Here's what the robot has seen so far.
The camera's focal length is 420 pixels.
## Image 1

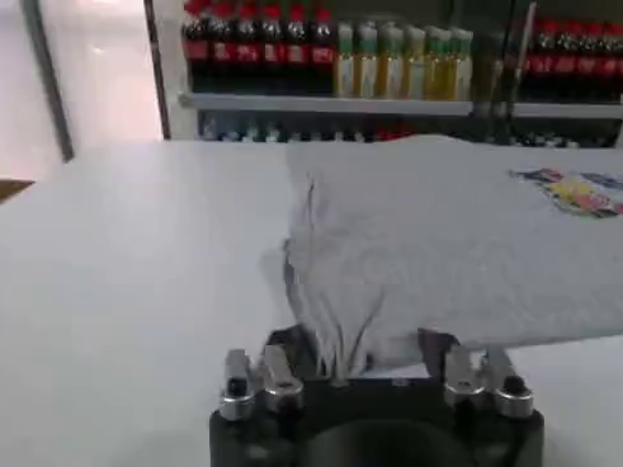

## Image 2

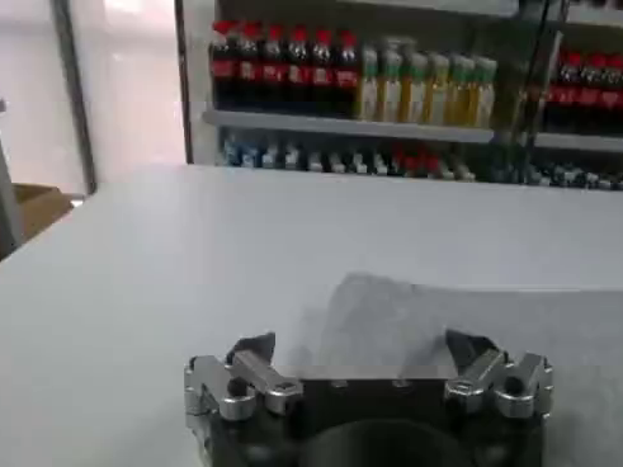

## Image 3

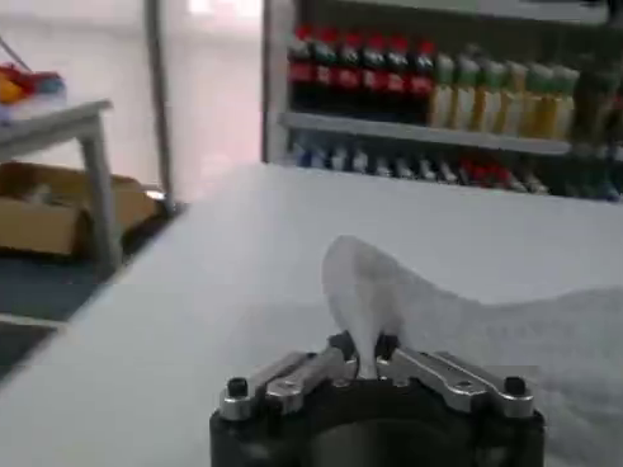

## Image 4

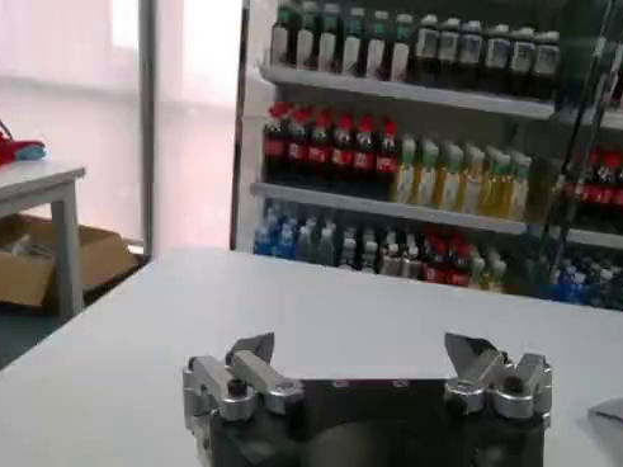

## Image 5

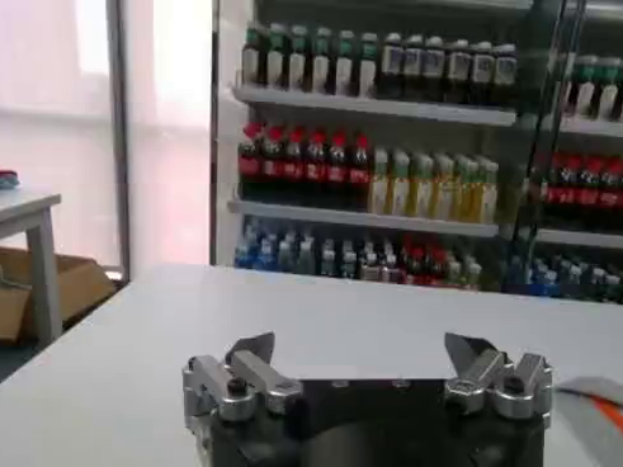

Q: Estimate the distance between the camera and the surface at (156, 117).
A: The surface at (156, 117) sits about 197.9 cm away.
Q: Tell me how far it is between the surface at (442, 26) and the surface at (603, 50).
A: I get 59.8 cm.
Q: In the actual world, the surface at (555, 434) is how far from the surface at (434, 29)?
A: 149.8 cm or so.
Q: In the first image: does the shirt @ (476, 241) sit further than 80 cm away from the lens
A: No.
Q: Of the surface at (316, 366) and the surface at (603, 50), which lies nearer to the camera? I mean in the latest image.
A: It's the surface at (316, 366).
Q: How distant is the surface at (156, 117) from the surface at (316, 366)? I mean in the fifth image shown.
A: That's roughly 183.9 cm.
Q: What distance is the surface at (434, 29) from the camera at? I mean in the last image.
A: About 150.4 cm from the camera.
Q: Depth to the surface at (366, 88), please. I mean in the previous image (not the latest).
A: Approximately 125.5 cm.
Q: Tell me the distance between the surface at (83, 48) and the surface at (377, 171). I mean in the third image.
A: Close to 151.2 cm.
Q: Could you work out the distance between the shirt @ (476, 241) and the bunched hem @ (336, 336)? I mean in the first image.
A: Around 16.6 cm.
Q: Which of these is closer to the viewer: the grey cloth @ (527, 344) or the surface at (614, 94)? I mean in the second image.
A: The grey cloth @ (527, 344) is closer to the camera.
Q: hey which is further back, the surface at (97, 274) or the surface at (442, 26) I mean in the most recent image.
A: The surface at (97, 274) is further away.
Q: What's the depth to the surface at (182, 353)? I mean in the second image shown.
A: The surface at (182, 353) sits about 25.0 cm away.
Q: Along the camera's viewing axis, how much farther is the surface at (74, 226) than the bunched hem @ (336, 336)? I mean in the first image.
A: by 11.6 cm
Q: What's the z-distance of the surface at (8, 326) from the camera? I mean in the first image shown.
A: Roughly 23.7 cm.
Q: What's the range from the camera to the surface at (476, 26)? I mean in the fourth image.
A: Roughly 122.7 cm from the viewpoint.
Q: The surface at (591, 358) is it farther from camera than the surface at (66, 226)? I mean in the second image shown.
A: No.
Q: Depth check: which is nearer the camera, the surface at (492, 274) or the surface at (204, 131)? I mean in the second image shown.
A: The surface at (492, 274) sits closer.
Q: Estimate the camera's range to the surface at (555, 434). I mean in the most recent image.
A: Around 34.4 cm.
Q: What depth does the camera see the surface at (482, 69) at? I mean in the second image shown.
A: It's roughly 123.0 cm from the lens.
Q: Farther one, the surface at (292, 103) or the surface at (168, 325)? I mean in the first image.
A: Farther: the surface at (292, 103)
